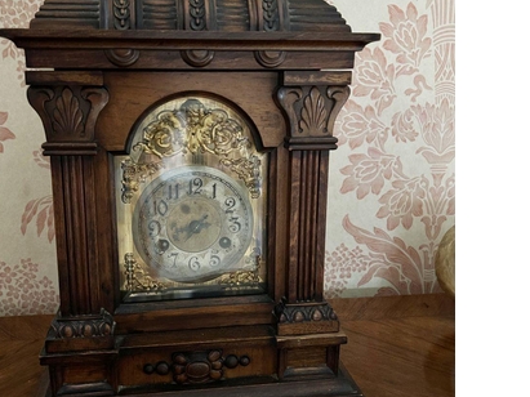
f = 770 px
<question>need width of the clock dial at (192, 224)
(in m)</question>
<answer>0.097m</answer>
<question>Can I get the width of the carved capital at (68, 116), in m?</question>
<answer>0.058m</answer>
